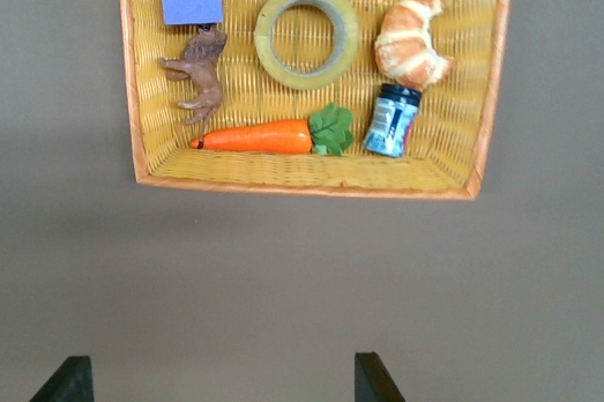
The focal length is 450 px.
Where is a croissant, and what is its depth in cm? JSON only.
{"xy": [407, 58], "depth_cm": 47.8}
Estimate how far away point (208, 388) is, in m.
0.646
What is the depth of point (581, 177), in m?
0.562
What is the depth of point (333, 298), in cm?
60.7
